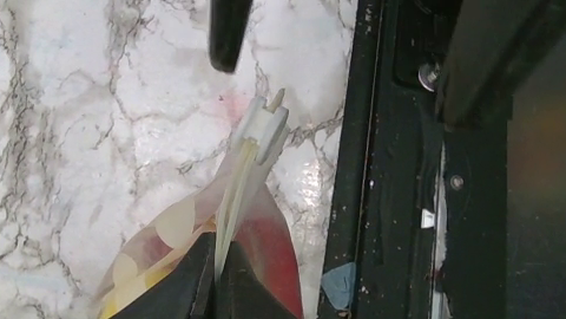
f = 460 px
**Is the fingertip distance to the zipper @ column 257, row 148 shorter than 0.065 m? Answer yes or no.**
yes

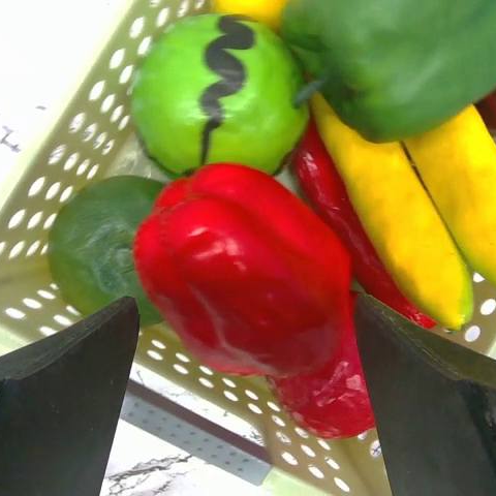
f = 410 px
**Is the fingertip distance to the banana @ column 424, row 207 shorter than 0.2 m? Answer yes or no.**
yes

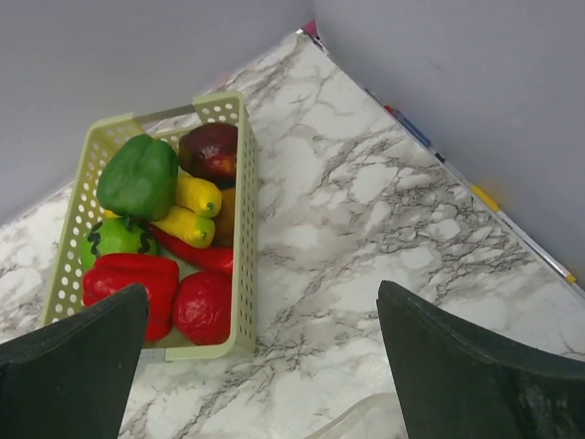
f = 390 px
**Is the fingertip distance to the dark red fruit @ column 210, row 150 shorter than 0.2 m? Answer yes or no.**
no

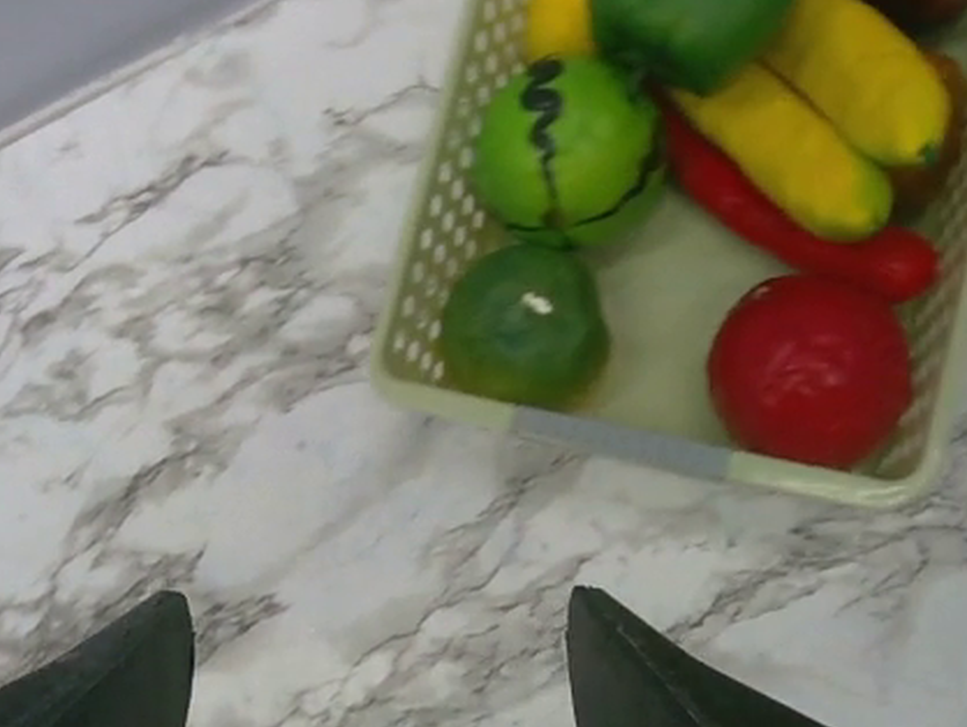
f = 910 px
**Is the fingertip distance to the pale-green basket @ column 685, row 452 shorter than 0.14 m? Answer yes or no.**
no

